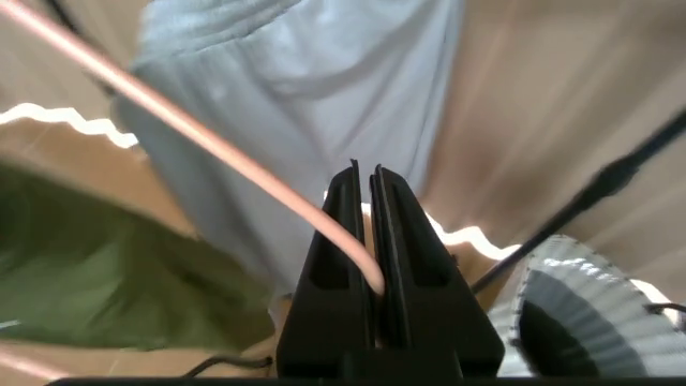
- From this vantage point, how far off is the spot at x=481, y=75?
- 686 mm
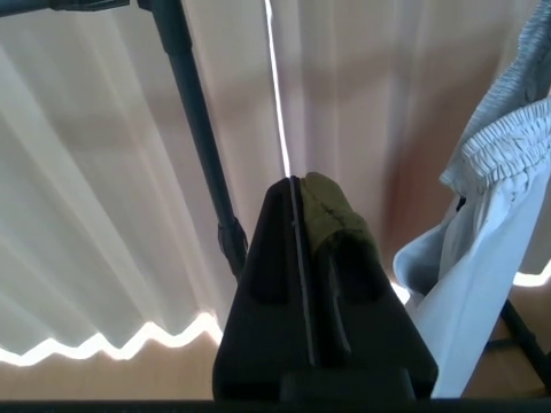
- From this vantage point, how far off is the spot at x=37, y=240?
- 854 mm
